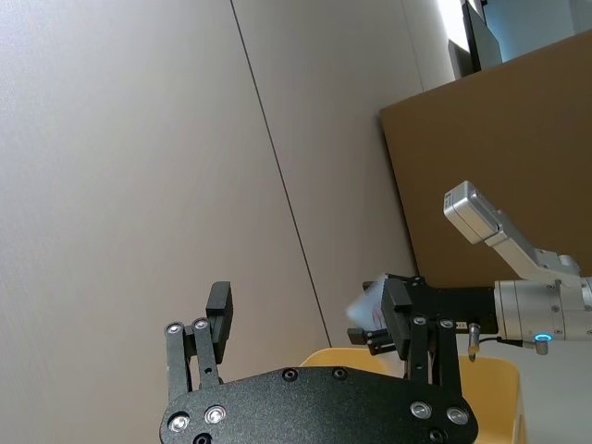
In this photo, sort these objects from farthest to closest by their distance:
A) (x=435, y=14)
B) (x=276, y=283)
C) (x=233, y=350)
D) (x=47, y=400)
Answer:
1. (x=435, y=14)
2. (x=276, y=283)
3. (x=233, y=350)
4. (x=47, y=400)

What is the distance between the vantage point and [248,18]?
0.593m

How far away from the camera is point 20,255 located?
30.4cm

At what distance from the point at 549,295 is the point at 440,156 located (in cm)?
60.9

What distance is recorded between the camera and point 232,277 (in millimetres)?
485

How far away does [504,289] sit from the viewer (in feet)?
1.159

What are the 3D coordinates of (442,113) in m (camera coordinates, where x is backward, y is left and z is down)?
(-0.858, -0.349, -0.261)

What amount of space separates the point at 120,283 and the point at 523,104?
0.830m

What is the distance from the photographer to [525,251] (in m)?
0.309

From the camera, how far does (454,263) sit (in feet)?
3.053

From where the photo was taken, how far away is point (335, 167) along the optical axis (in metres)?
0.742

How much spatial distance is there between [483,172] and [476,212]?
24.64 inches

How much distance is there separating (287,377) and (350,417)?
26 mm

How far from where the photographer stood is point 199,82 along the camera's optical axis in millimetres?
492

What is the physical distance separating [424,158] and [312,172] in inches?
14.99

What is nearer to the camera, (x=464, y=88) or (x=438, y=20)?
(x=464, y=88)

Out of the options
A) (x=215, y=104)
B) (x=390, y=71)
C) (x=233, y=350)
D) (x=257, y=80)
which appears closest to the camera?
(x=233, y=350)

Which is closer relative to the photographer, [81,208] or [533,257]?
[533,257]

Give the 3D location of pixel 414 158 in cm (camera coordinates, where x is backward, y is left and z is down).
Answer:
(-92.0, -30.3, -16.5)

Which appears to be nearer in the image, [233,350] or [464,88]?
[233,350]

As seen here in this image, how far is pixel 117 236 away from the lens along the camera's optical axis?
0.372m

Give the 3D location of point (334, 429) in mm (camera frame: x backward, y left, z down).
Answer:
(-113, -12, 65)

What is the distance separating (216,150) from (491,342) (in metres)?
0.622
